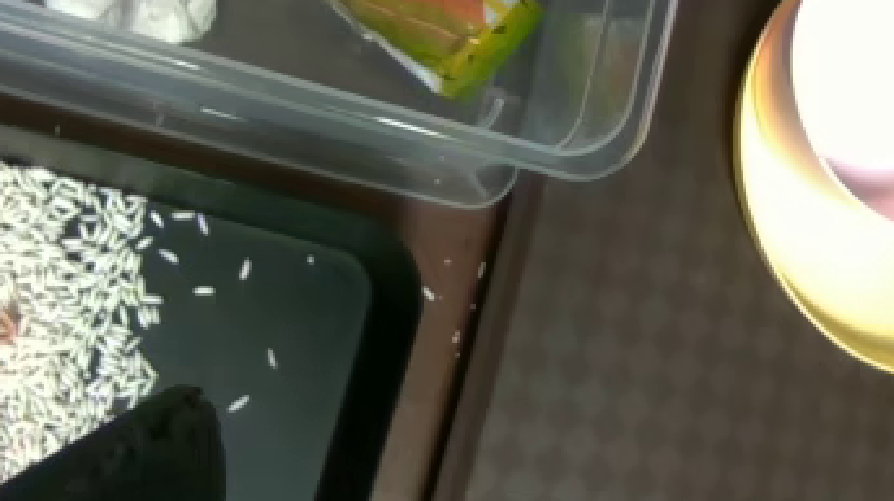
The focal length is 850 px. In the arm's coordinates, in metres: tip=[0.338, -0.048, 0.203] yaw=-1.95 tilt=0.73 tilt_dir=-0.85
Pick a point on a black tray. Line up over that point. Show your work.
Black tray: pixel (328, 307)
Where the gripper would land: (338, 329)
Gap right in the picture ≈ -0.004 m
Gap up in the picture ≈ 0.007 m
Picture right, in the arm's axes = (cos(yaw), sin(yaw)) = (cos(-1.95), sin(-1.95)) = (-0.370, -0.929)
Picture up, in the arm's axes = (-sin(yaw), cos(yaw)) = (0.929, -0.370)
Move = gap right × picture right + gap up × picture up = -0.004 × (-0.370, -0.929) + 0.007 × (0.929, -0.370) = (0.008, 0.001) m
Goal = tip + move = (0.338, -0.048) + (0.008, 0.001) = (0.346, -0.047) m
Distance to move = √(0.008² + 0.001²) = 0.008 m
Lined up before the move (within 0.02 m)? 0.008 < 0.02, so yes
